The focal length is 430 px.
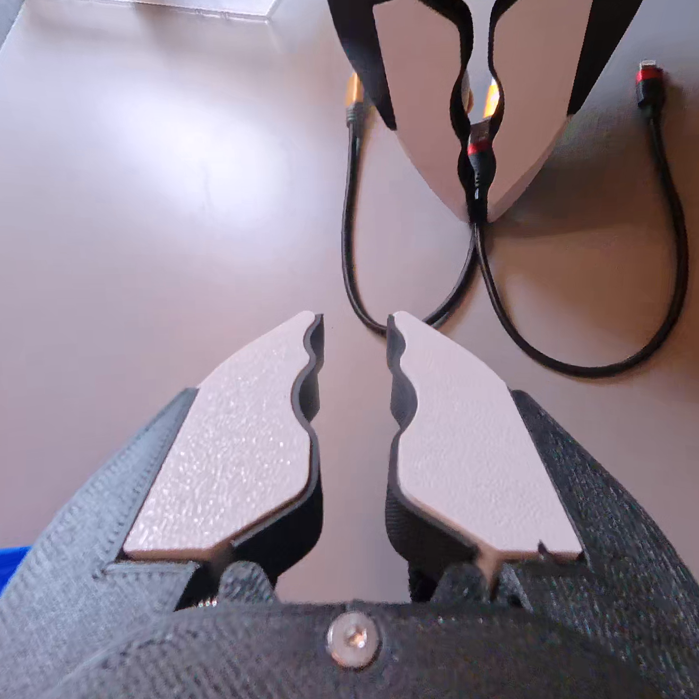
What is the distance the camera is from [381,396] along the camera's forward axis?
18.6 centimetres

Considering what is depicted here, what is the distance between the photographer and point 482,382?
0.097 metres

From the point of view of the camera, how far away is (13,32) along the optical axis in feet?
1.173

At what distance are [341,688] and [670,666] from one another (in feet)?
0.130

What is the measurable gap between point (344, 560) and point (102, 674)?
0.440 ft

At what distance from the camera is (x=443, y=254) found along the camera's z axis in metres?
0.198

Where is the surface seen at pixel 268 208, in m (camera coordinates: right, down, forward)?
(-0.043, -0.077, 0.233)

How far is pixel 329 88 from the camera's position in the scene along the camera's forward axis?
9.76 inches

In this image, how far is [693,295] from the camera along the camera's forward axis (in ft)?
0.539

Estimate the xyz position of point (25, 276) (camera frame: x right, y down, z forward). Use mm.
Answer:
(-198, -45, 266)

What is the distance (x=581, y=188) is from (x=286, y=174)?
0.149 m

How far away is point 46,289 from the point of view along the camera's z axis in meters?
0.259

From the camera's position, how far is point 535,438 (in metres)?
0.082

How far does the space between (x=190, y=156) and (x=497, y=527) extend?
270 mm

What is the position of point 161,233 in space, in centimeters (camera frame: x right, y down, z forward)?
(-10.7, -6.7, 24.8)

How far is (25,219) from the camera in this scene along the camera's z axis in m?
0.282
